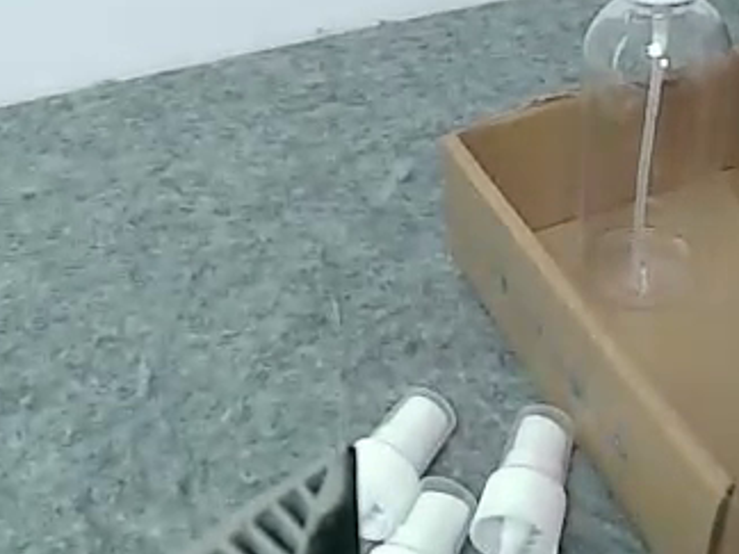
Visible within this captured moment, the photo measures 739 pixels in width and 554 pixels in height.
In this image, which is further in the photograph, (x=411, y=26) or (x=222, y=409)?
(x=411, y=26)

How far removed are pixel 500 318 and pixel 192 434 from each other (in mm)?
116

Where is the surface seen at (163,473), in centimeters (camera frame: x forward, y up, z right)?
(35.5, -6.7, -6.9)

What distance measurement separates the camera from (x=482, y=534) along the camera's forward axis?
0.954ft

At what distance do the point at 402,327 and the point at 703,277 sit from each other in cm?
11.7

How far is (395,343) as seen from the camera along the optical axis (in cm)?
39.3

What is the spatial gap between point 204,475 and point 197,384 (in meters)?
0.046

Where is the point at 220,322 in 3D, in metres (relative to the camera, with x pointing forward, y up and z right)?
(0.414, -0.018, -0.059)

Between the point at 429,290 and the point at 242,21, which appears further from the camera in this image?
the point at 242,21

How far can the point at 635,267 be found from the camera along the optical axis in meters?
0.383

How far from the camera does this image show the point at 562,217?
0.406 meters

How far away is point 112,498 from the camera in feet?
1.143

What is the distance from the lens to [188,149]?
1.646 feet

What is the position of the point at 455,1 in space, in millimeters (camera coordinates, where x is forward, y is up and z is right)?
(600, 160, 50)

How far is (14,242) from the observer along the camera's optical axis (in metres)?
0.466

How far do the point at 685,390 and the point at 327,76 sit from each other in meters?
0.272

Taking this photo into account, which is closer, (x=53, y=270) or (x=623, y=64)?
(x=623, y=64)

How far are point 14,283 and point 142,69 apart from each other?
184 mm

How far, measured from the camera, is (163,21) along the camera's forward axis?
57.4 cm

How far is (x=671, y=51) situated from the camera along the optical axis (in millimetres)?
310

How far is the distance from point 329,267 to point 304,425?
8.5 centimetres
